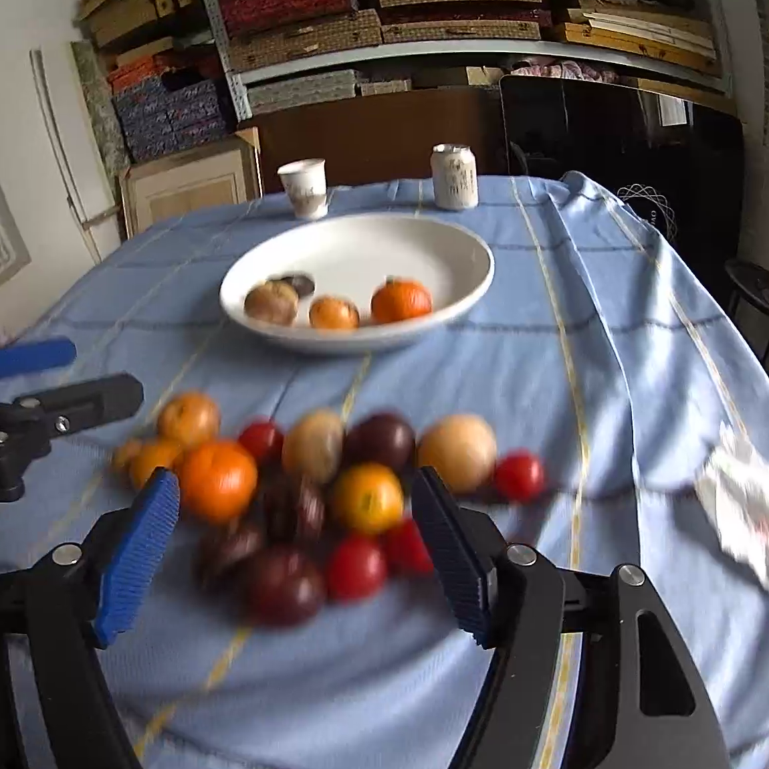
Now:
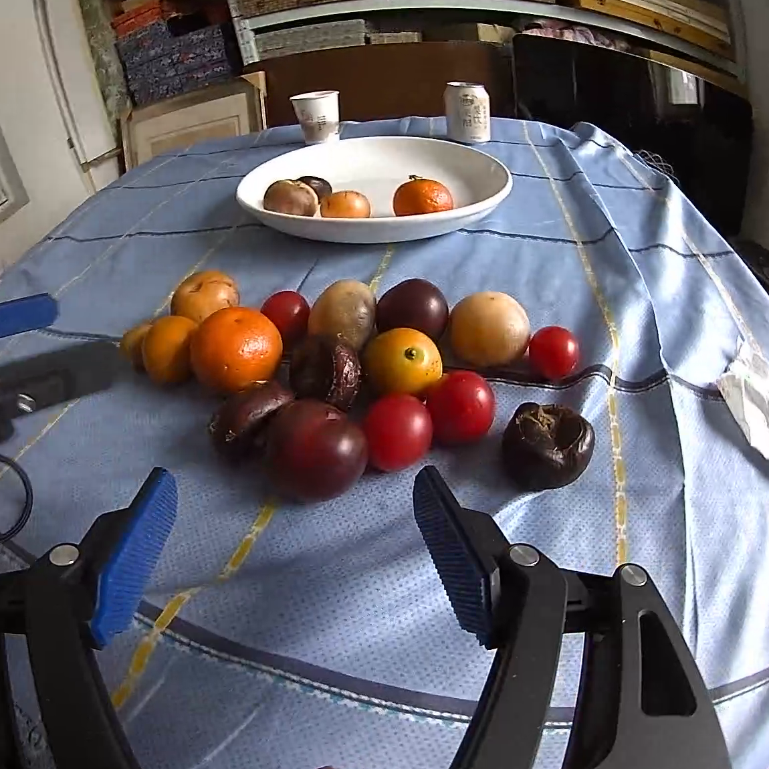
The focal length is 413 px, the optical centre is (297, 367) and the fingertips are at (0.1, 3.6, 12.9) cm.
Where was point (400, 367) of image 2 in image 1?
[360, 511]
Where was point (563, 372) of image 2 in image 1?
[527, 496]
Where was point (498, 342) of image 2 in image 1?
[462, 473]
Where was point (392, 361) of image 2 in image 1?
[354, 506]
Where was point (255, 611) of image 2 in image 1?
[231, 722]
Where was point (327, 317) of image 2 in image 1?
[297, 454]
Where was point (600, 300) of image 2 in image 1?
[577, 402]
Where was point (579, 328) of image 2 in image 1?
[549, 444]
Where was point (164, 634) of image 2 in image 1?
[155, 737]
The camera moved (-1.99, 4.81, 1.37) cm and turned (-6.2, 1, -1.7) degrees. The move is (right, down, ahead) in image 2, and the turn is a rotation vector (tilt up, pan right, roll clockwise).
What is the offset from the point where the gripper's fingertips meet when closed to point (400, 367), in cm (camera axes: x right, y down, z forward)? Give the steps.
Same point in image 1: (360, 511)
Lens distortion: too large to triangulate
Depth ≈ 17.5 cm
Right of the camera = (x - centre x) × depth / focal length = (400 - 297) × 17.5 / 413 = 4.4 cm
Down from the camera = (y - centre y) × depth / focal length = (367 - 367) × 17.5 / 413 = 0.0 cm
Offset = (right, down, depth) - fingertips = (4.4, 0.0, 17.5) - (0.1, 3.6, 12.9) = (4.3, -3.6, 4.6) cm
Between the fingers? no
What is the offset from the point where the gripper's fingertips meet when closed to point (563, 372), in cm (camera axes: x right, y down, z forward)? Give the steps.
Same point in image 1: (527, 496)
Lens distortion: too large to triangulate
Depth ≈ 17.6 cm
Right of the camera ≈ 13.4 cm
Down from the camera ≈ 0.3 cm
Offset = (right, down, depth) - fingertips = (13.4, 0.3, 17.6) - (0.1, 3.6, 12.9) = (13.3, -3.3, 4.7) cm
Between the fingers? no
